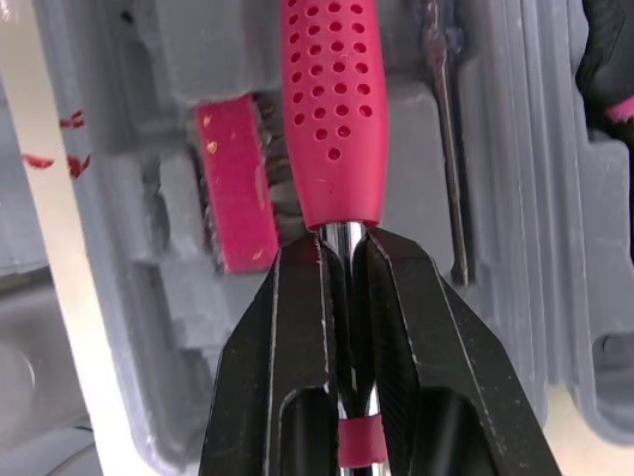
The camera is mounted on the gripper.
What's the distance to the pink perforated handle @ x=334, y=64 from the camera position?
96 mm

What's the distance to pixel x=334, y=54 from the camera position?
95 mm

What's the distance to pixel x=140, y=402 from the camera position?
139 mm

